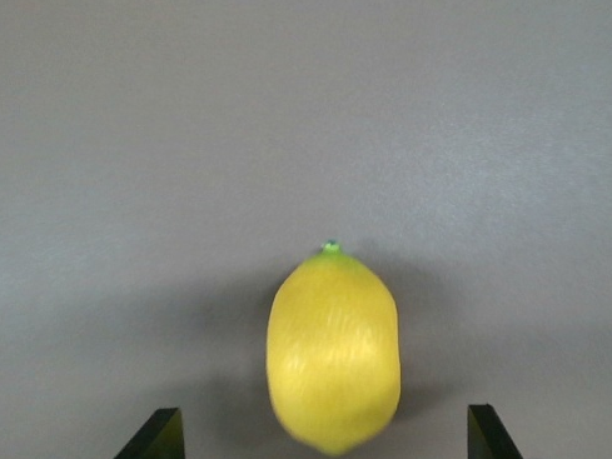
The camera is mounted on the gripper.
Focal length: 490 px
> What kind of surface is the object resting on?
A plain, smooth grey surface
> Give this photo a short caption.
A lone lemon near the gripper
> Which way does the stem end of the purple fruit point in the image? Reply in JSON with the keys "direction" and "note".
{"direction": "up", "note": "The fruit is yellow, not purple."}
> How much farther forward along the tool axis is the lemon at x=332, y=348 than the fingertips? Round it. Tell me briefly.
4 centimeters or so.
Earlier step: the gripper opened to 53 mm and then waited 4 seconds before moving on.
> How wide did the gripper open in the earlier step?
53 mm
